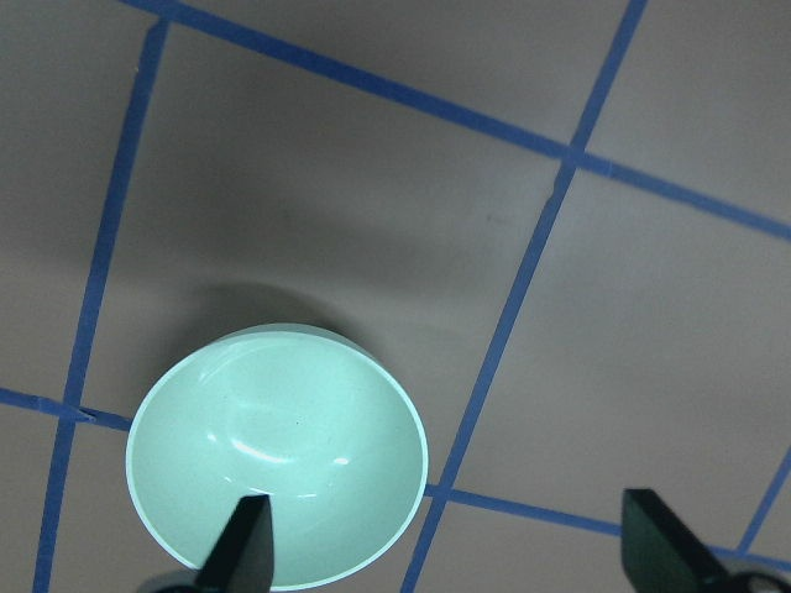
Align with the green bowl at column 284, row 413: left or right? From what I can see, left.
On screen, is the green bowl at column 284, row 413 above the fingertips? Yes.
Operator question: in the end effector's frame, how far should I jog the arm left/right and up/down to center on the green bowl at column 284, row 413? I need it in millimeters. Move 81 mm left and 30 mm down.
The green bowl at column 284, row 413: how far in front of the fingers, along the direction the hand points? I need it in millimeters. Around 174 mm forward.
